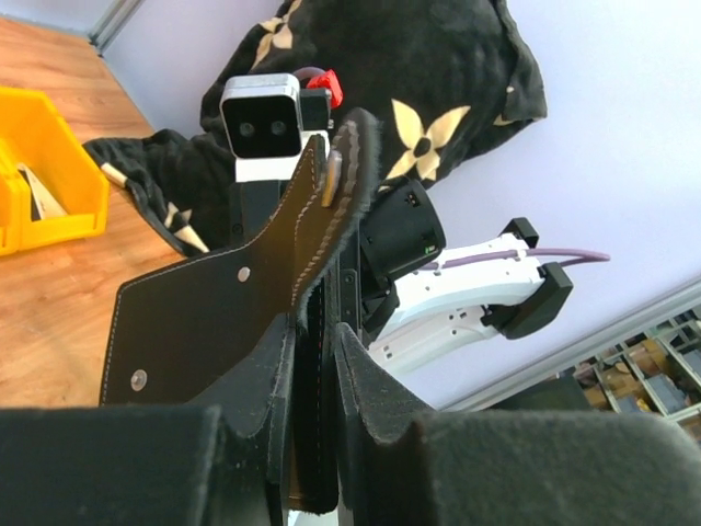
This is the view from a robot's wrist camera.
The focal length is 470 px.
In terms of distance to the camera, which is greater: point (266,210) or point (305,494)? point (266,210)
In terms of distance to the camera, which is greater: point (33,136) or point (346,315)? point (33,136)
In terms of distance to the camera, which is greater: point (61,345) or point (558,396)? point (558,396)
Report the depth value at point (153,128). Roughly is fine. 86cm
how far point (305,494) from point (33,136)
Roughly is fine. 63cm
